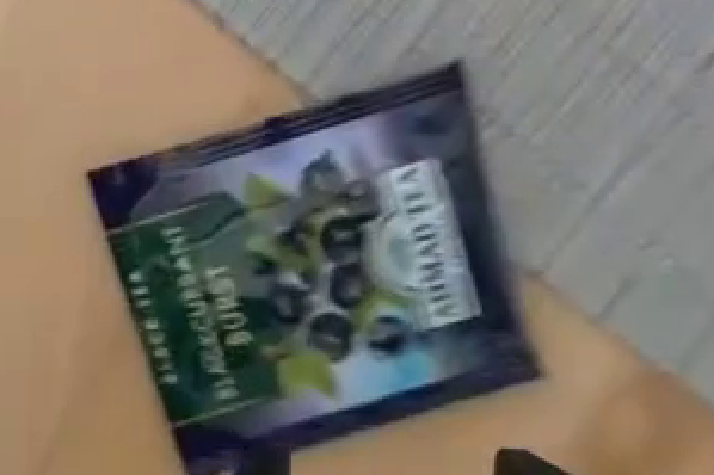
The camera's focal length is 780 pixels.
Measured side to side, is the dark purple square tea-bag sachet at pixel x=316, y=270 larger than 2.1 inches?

yes

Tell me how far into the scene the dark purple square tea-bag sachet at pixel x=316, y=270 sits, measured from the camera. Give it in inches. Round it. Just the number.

6

